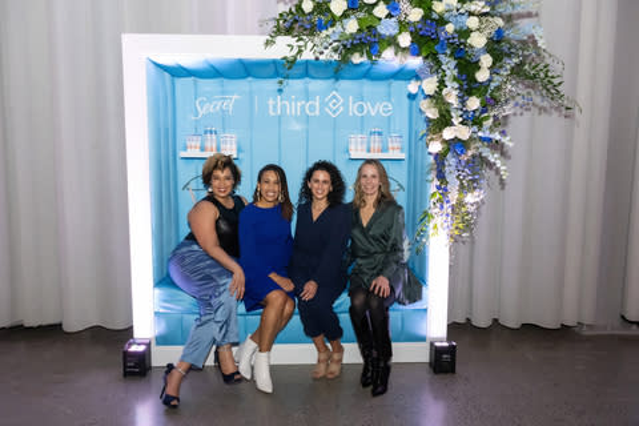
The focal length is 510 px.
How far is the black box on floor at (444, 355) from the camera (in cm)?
302.0
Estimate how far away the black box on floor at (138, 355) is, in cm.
293.6
